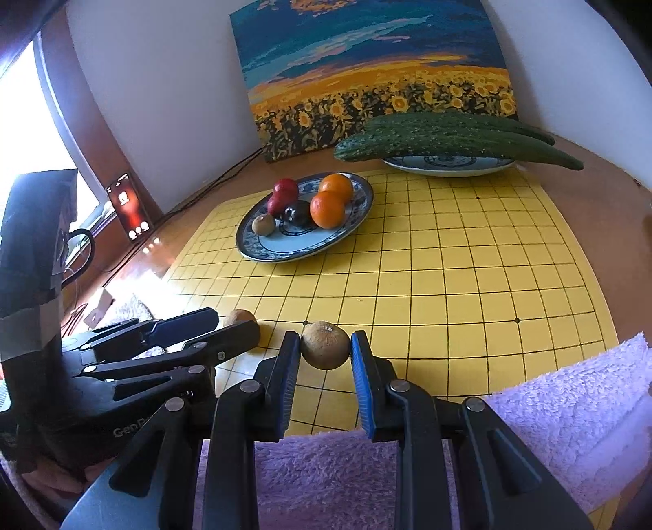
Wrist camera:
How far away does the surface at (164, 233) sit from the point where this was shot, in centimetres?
41.4 cm
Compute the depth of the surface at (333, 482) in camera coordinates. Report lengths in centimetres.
8.4 cm
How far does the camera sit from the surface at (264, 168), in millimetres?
450 mm
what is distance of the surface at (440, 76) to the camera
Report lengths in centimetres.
28.6 cm
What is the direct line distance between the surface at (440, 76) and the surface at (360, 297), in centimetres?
39.8 cm
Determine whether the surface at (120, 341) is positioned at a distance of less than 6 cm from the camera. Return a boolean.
False
